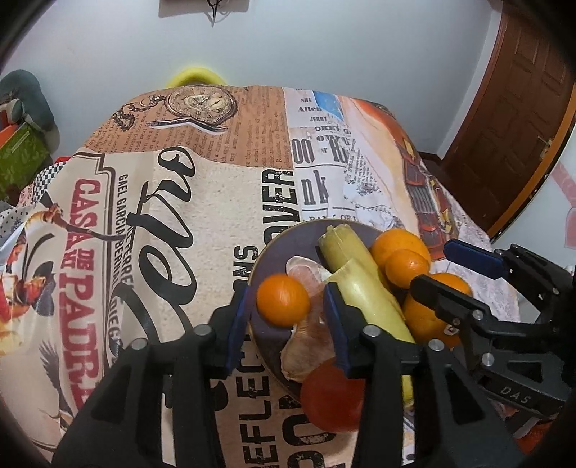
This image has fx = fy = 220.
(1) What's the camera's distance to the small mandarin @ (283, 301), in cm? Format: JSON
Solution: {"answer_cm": 13.7}
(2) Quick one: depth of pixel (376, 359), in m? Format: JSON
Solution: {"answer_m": 0.060}
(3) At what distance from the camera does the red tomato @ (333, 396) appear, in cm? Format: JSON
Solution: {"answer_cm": 8.0}
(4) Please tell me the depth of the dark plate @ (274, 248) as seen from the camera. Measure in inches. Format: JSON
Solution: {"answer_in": 7.4}
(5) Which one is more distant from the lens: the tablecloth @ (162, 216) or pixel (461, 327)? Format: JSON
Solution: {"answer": "tablecloth @ (162, 216)"}
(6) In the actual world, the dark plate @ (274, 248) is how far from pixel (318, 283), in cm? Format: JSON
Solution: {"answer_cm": 4.8}
